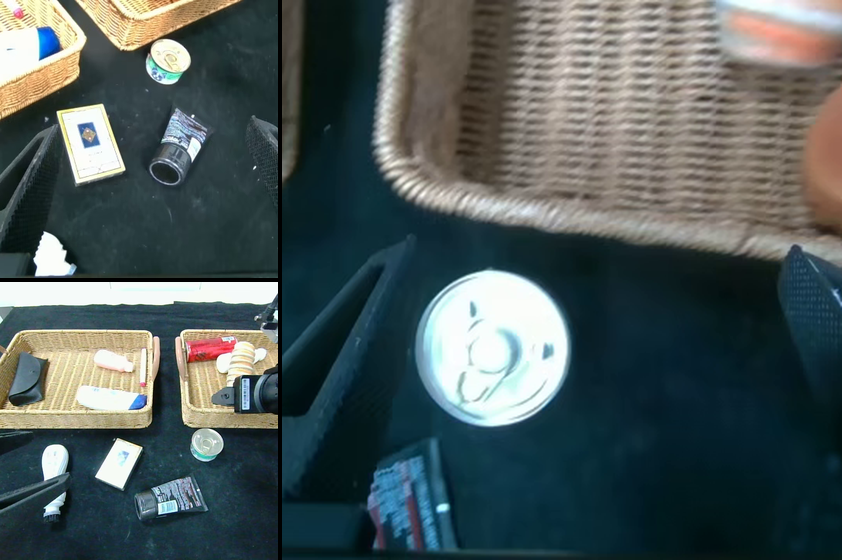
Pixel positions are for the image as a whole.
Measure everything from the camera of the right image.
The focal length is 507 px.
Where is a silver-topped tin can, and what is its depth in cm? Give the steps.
Position in the image: (489, 349)
Endpoints: (438, 294), (548, 403)
Apparent span = sqrt((548 - 438)**2 + (403 - 294)**2) = 155 px
Physical span ~ 6.6 cm
Depth = focal length * physical span / apparent span = 507 * 6.6 / 155 = 21.6 cm
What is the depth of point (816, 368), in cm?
10.9
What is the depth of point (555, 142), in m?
0.238
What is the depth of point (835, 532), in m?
0.239
